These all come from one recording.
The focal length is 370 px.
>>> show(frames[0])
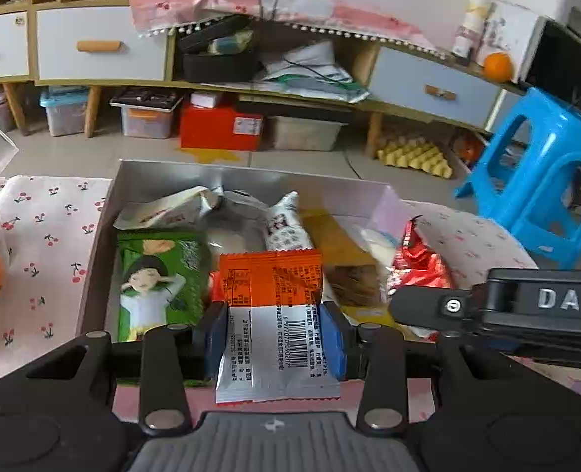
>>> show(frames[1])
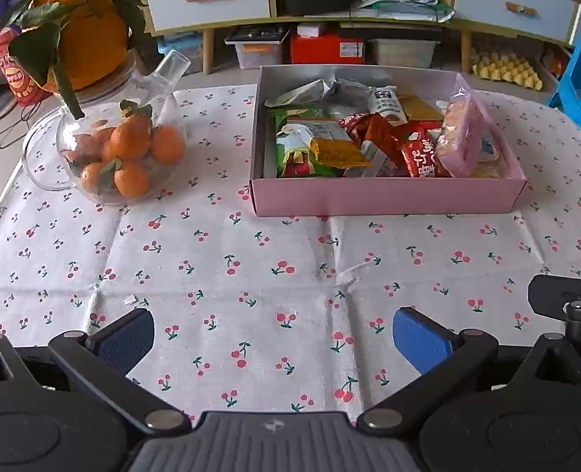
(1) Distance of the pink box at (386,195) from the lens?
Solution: 30.0 cm.
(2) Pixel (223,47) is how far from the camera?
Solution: 109.6 cm.
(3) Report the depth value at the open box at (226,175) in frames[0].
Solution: 30.9 cm.
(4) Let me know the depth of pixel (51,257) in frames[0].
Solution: 23.9 cm.
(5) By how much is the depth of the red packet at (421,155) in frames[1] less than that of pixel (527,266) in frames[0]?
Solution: 8.3 cm.
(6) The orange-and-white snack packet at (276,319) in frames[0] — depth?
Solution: 14.8 cm.
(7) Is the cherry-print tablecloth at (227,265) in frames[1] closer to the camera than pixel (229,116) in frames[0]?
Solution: Yes.
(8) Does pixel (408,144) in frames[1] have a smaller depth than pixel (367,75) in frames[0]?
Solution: Yes.
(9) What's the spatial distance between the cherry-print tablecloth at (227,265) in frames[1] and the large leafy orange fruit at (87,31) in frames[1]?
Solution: 21.3 cm.
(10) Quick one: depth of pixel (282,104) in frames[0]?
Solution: 95.6 cm.
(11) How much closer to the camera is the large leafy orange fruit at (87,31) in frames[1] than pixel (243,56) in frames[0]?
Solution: 63.3 cm.
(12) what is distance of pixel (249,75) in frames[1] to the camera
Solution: 109.4 cm.
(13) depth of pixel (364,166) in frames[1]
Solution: 29.6 cm.
